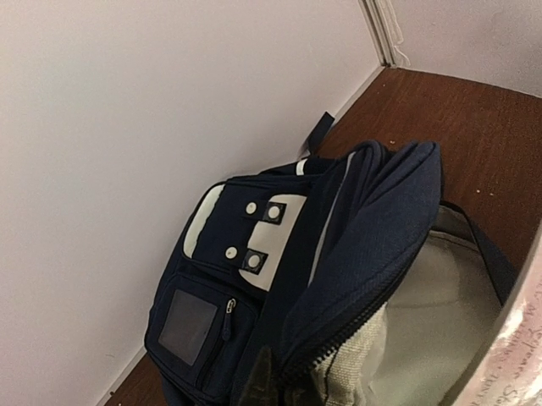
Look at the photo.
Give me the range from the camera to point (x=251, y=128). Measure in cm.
About 46.0 centimetres.
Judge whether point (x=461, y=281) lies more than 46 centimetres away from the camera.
No.
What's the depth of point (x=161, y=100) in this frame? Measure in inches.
About 13.8 inches.
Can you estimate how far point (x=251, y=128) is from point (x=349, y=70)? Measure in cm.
About 27.4 centimetres.
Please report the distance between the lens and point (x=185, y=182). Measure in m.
About 0.422 metres.
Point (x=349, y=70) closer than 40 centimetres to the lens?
No.
